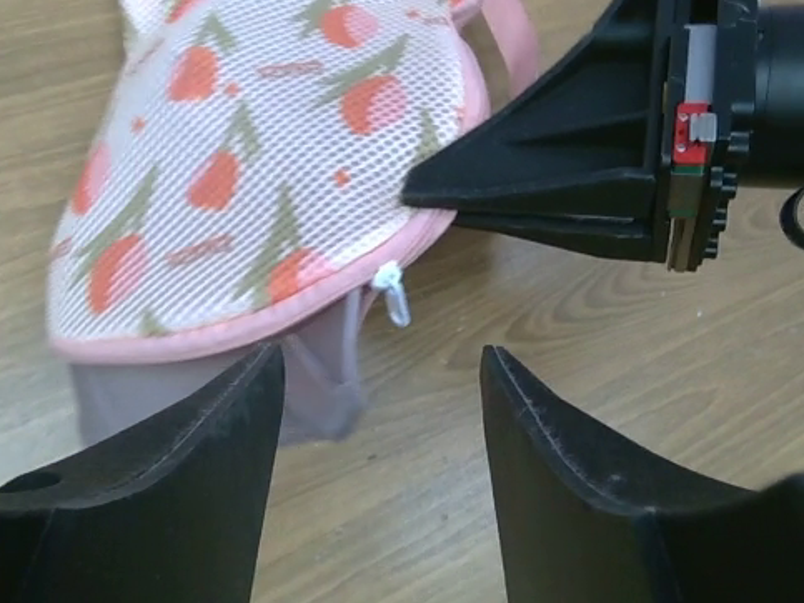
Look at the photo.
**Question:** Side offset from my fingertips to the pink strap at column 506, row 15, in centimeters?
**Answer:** 5.3 centimetres to the right

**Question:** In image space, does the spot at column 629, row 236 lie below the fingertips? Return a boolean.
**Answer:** False

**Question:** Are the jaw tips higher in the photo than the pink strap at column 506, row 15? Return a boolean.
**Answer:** False

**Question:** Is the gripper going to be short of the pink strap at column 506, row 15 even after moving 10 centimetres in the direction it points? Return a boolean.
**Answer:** True

